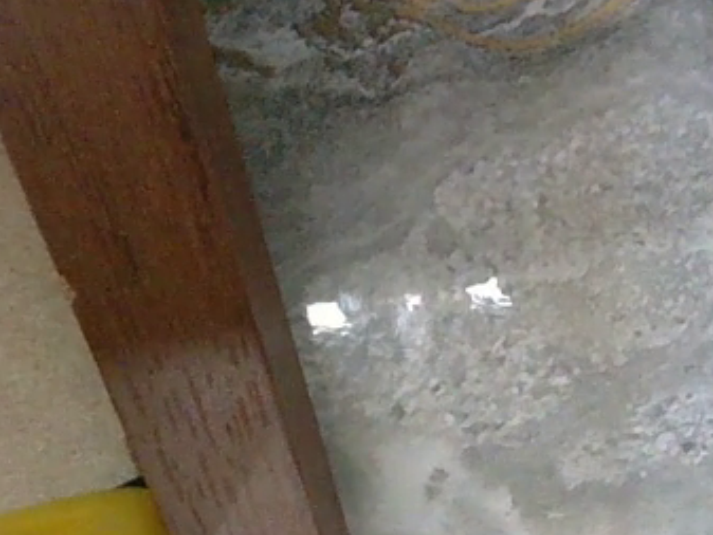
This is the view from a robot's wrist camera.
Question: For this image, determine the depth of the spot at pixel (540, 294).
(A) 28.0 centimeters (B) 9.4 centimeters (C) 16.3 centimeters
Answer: (B)

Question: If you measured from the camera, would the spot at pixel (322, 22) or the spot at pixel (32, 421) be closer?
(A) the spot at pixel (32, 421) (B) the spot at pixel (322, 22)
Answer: (B)

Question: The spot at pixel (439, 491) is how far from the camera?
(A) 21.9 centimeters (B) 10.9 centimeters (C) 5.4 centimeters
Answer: (B)

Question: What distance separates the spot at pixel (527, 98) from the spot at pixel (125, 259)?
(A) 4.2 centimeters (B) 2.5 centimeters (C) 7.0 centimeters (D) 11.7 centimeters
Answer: (A)

